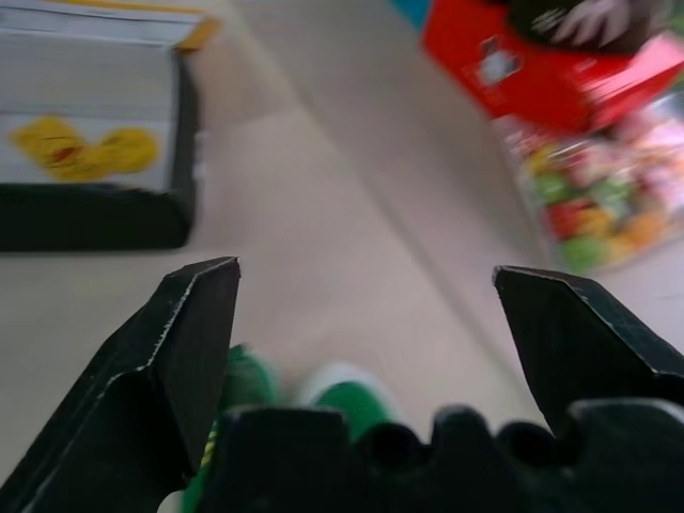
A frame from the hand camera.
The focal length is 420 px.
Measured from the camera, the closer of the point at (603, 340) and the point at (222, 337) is the point at (603, 340).
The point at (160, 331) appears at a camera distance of 6.1cm.
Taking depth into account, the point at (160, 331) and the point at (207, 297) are 1.7cm apart.
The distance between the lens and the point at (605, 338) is 6.4cm.
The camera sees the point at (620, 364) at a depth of 6.1cm.
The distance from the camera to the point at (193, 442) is 6.5cm.
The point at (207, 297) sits 7.8cm from the camera.
